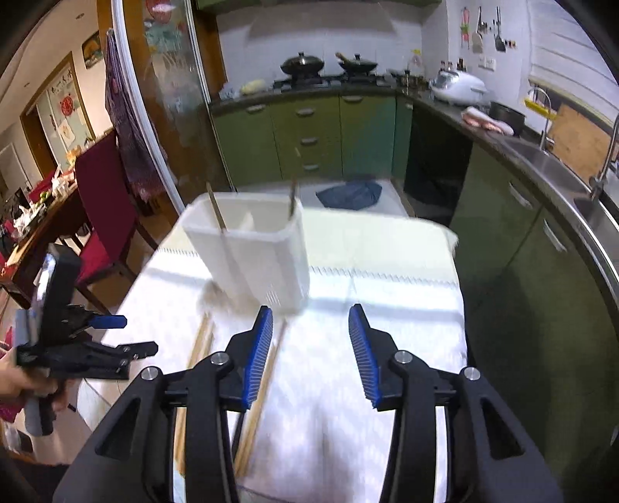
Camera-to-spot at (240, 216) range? 29.1 centimetres
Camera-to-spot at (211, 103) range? 134.1 centimetres
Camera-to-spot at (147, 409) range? 4.9 centimetres
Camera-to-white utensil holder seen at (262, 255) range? 24.3 centimetres
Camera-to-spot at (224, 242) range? 24.5 centimetres
